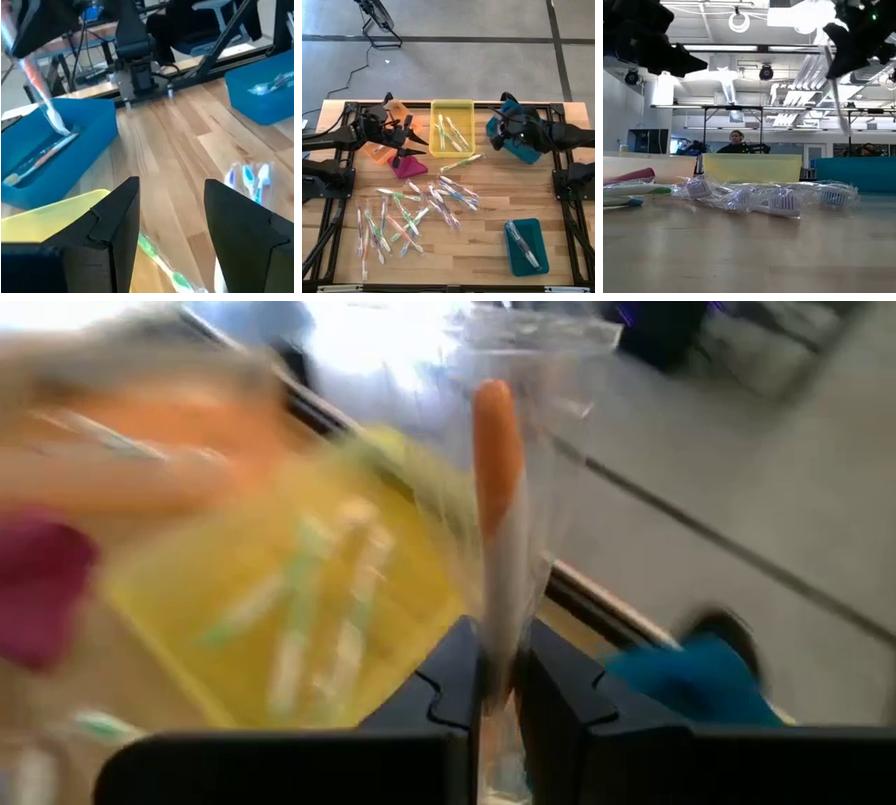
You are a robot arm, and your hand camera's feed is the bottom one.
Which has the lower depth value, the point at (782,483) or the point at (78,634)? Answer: The point at (78,634).
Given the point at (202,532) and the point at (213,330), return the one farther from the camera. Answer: The point at (213,330).
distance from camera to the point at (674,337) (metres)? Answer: 2.42 m.
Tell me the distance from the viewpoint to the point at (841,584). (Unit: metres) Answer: 1.58 m.
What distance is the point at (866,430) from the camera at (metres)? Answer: 2.25 m.
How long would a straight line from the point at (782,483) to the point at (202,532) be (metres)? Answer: 2.27 m.
